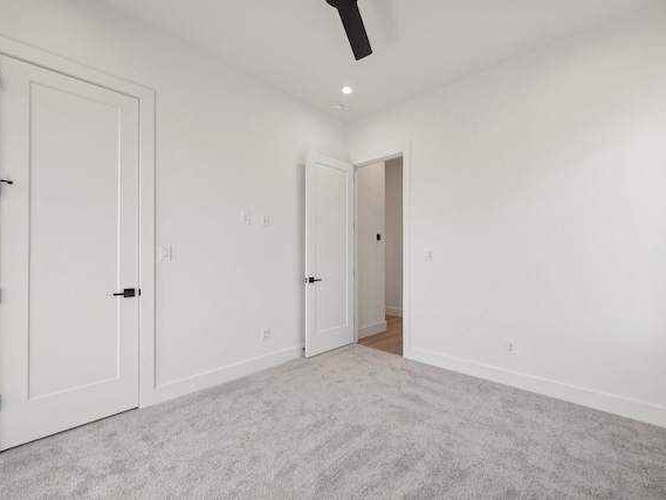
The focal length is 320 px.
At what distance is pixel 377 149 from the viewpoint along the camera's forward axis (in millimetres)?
3718

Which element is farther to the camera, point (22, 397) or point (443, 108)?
point (443, 108)

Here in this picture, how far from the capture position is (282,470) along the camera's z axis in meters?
1.70

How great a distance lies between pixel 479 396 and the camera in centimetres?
248

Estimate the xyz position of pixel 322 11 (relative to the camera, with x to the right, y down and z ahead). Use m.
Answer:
(-0.07, -1.63, 2.19)

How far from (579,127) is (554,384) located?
199cm

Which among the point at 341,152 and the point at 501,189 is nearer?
the point at 501,189

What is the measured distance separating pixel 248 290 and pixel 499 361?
2.36 metres

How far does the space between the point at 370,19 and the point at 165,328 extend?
2.75m

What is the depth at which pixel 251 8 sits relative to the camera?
2.22 m

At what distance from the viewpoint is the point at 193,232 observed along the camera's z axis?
2707 mm

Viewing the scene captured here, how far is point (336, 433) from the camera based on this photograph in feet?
6.62

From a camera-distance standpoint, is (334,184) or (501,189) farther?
(334,184)

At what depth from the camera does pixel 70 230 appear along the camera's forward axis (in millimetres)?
2142

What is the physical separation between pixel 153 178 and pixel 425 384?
8.99 ft

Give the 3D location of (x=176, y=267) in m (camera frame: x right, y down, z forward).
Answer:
(-1.24, 0.14, 2.61)

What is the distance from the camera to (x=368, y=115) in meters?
3.82

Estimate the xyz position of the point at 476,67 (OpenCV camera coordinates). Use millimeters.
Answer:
(1296, -1638, 2808)

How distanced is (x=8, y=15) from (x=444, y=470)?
352cm

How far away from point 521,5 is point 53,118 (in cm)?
310

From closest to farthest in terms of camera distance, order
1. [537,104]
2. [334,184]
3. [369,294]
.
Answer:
[537,104] → [334,184] → [369,294]

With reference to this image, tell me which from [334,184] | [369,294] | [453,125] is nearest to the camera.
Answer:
[453,125]

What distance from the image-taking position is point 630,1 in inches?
79.2
